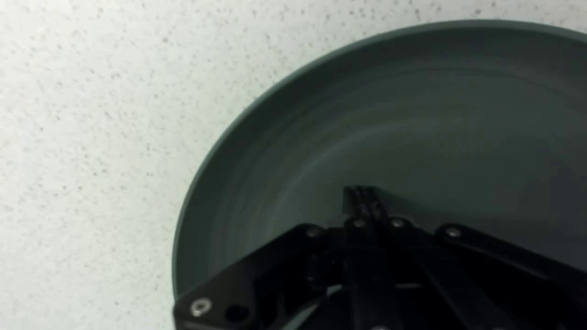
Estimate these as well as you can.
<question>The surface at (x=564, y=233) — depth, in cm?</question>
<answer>16.7</answer>
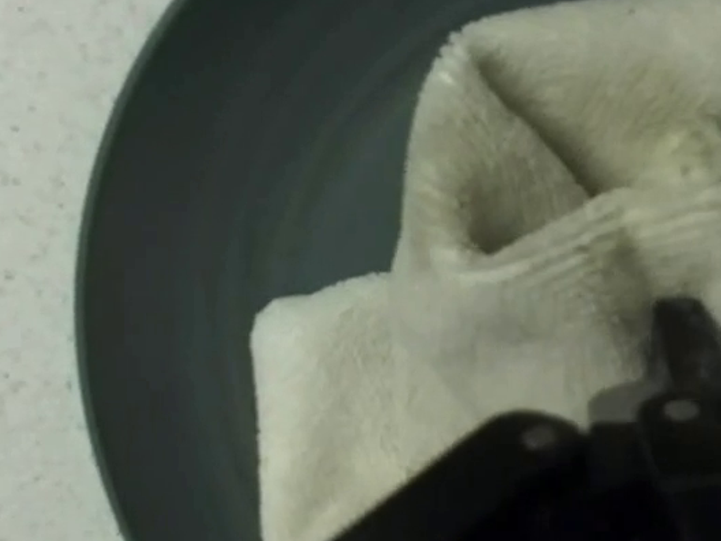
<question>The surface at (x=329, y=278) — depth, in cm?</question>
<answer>24.2</answer>
